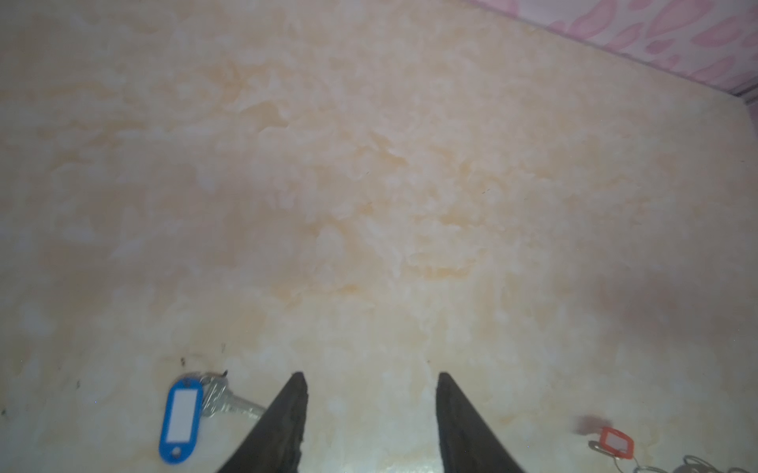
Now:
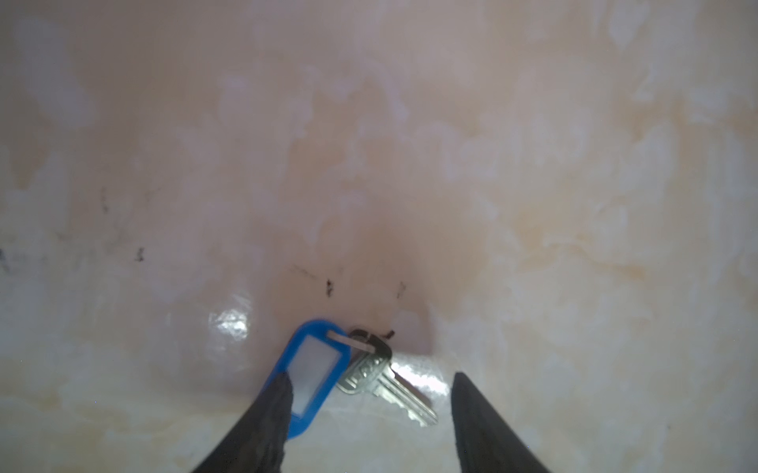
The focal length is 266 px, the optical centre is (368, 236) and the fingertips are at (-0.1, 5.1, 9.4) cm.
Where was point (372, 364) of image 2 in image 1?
[219, 392]
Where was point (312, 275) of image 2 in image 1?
[171, 359]
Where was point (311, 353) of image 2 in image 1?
[181, 400]
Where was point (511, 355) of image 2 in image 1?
[302, 357]
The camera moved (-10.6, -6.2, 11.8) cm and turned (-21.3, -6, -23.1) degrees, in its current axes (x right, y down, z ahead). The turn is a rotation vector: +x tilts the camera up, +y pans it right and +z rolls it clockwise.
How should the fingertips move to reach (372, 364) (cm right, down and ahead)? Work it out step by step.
Same point in image 1: (219, 392)
Lens distortion: small
Corrected for the turn = (219, 392) rotated by (21.3, 6, 23.1) degrees = (241, 223)
Disparity in y = 223 − 364 = -141 px
Pixels from centre = 223 − 236 = -13 px
Depth = (focal length × move down − pixels from centre × move ahead) ÷ disparity = (266 × (-6.2) − (-13) × 11.8) ÷ (-141) = (-1649.2 − (-153.4)) ÷ (-141) = -1495.8 ÷ (-141) = 10.6 cm
Right of the camera ≈ 0.2 cm
Down from the camera ≈ 4.8 cm
Offset = (right, down, depth) − fingertips = (0.2, 4.8, 10.6) − (-0.1, 5.1, 9.4) = (0.3, -0.3, 1.2) cm
Would the fingertips close on that exact spot? maybe
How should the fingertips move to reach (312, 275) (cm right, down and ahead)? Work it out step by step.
Same point in image 1: (171, 359)
Lens distortion: small
Corrected for the turn = (171, 359) rotated by (21.3, 6, 23.1) degrees = (208, 180)
Disparity in x = 208 − 312 = -104 px
Pixels from centre = 208 − 368 = -160 px
Depth = (focal length × move right − pixels from centre × move ahead) ÷ disparity = (266 × (-10.6) − (-160) × 11.8) ÷ (-104) = (-2819.6 − (-1888)) ÷ (-104) = -931.6 ÷ (-104) = 9.0 cm
Right of the camera = (x − centre x) × depth ÷ focal length = (312 − 368) × 9.0 ÷ 266 = -1.9 cm
Down from the camera = (y − centre y) × depth ÷ focal length = (275 − 236) × 9.0 ÷ 266 = 1.3 cm
Offset = (right, down, depth) − fingertips = (-1.9, 1.3, 9.0) − (-0.1, 5.1, 9.4) = (-1.8, -3.8, -0.4) cm
Would the fingertips close on that exact spot? no
